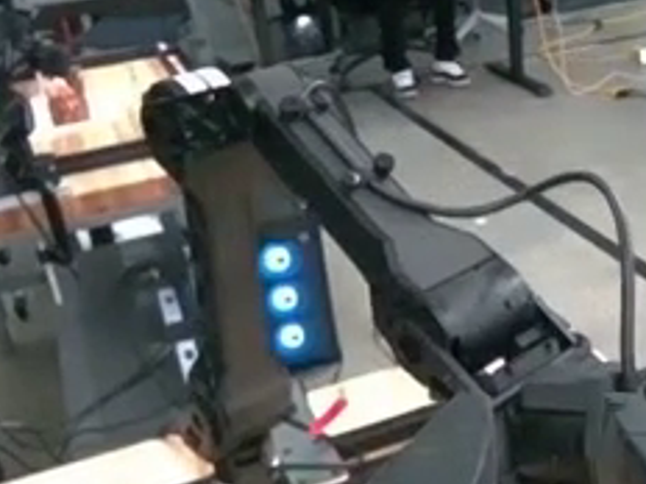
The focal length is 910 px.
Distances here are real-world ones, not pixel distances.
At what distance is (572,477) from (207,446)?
44.0cm

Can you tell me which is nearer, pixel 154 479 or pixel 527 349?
pixel 527 349

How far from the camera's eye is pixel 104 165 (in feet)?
5.878

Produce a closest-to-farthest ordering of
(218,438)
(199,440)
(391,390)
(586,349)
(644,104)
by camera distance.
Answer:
(586,349), (218,438), (199,440), (391,390), (644,104)

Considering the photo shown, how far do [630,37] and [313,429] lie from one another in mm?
4858

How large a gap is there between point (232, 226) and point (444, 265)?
224 mm

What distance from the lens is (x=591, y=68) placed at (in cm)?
491.8

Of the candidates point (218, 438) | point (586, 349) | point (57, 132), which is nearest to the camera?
point (586, 349)

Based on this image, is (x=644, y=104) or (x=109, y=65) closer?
(x=109, y=65)

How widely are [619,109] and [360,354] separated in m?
2.401

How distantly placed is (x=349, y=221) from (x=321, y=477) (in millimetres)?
386

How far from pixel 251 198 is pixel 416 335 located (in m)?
0.229

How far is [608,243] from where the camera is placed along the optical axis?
10.159ft

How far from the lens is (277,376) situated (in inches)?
29.94

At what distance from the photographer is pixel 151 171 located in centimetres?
175.2

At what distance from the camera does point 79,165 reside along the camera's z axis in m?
1.786

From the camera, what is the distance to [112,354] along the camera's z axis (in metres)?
2.406

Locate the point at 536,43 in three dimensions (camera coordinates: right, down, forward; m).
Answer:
(1.272, -1.186, 5.321)

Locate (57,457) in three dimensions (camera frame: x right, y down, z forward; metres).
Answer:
(-0.568, 0.473, 2.078)

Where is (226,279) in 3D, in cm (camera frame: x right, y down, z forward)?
(-6.8, 2.8, 69.2)

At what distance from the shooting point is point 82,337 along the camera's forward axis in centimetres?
251.6

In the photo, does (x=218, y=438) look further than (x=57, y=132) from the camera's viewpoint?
No

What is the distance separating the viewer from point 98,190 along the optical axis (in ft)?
5.576
